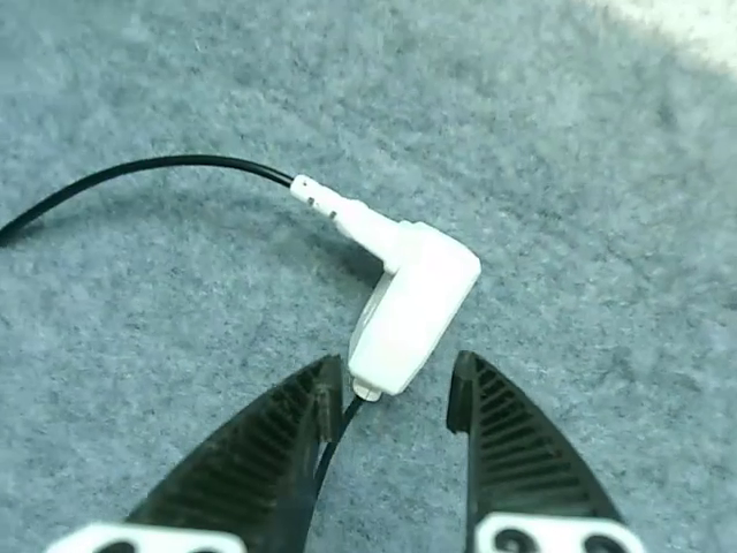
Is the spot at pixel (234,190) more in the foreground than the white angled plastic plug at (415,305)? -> No.
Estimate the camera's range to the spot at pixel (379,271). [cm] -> 17.6 cm from the camera.
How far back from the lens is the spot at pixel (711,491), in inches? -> 6.8 in or so.
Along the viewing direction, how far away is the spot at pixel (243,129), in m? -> Somewhere near 0.175 m.
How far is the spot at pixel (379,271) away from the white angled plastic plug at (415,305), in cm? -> My estimate is 4.0 cm.
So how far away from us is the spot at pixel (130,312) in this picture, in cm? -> Maybe 18.9 cm.
